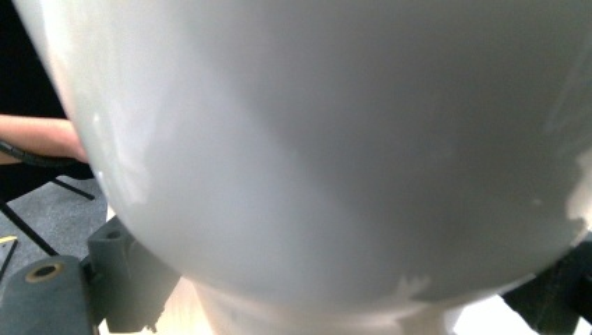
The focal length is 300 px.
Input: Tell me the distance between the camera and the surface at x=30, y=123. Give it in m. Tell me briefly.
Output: About 0.349 m from the camera.
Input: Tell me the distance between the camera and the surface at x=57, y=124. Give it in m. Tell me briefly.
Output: About 0.355 m from the camera.
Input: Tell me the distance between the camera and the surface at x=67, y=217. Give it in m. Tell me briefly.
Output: About 1.448 m from the camera.
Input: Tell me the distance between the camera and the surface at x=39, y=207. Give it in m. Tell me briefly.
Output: About 1.516 m from the camera.
